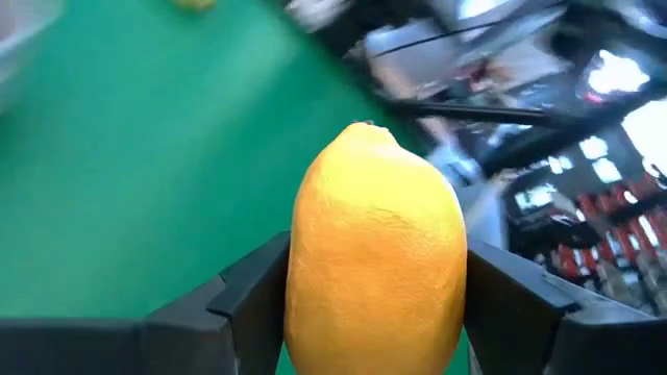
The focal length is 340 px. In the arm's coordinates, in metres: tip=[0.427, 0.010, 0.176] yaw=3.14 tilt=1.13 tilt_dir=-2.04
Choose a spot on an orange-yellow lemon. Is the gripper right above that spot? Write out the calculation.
Orange-yellow lemon: pixel (377, 251)
Spot straight below the gripper: (163, 332)
Offset right in the picture ≈ -0.024 m (measured in the arm's xy plane; from this camera angle, the point appears right of the landing spot)
Offset up in the picture ≈ -0.016 m (measured in the arm's xy plane; from this camera angle, the point appears above the landing spot)
Picture right, in the arm's axes = (cos(yaw), sin(yaw)) = (cos(3.14), sin(3.14)) = (-1.000, 0.002)
Picture up, in the arm's axes = (-sin(yaw), cos(yaw)) = (-0.002, -1.000)
Move = offset right × picture right + offset up × picture up = -0.024 × (-1.000, 0.002) + (-0.016) × (-0.002, -1.000) = (0.024, 0.016) m
Goal = tip + move = (0.427, 0.010) + (0.024, 0.016) = (0.451, 0.026) m
Distance to move = √(0.024² + 0.016²) = 0.029 m
Lined up (within 0.02 m)? 0.029 ≥ 0.02, so no
